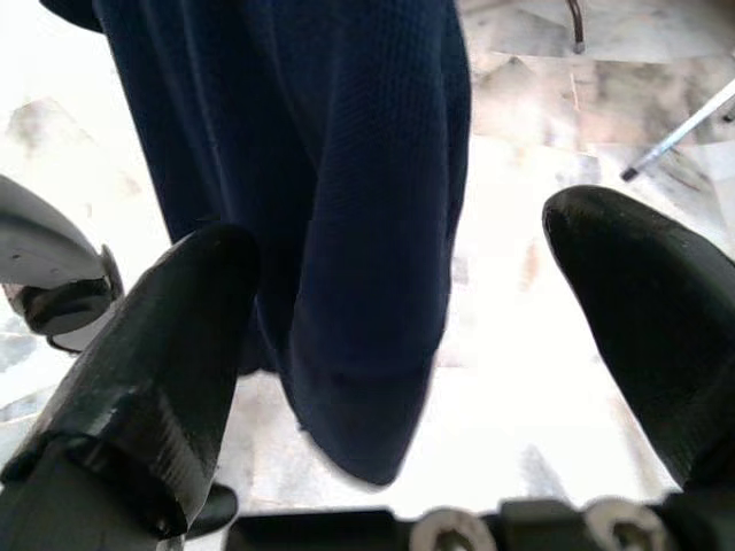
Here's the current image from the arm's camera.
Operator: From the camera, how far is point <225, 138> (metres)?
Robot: 0.089 metres, roughly.
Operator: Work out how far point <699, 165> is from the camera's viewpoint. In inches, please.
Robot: I'd estimate 46.5 inches.
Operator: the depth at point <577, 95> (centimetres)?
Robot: I'd say 122.8 centimetres.
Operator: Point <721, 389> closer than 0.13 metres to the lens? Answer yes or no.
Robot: Yes.
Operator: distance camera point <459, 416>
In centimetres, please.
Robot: Somewhere near 83.1 centimetres.
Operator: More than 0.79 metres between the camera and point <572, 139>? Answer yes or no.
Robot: Yes.
